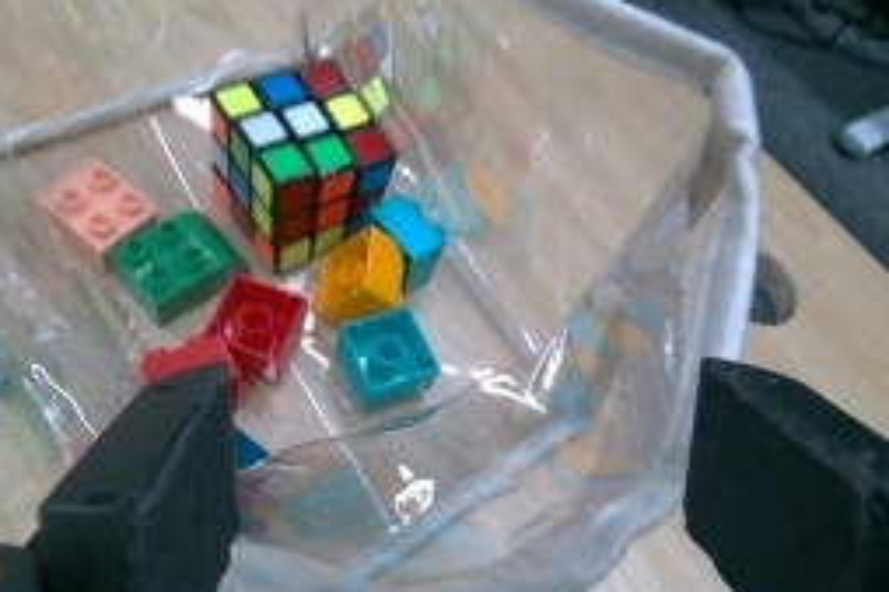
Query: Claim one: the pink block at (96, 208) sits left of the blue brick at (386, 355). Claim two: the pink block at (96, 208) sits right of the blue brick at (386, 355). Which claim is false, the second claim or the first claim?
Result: the second claim
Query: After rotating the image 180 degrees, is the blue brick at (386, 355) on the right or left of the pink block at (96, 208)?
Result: left
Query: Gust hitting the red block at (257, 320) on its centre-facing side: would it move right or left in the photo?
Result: left
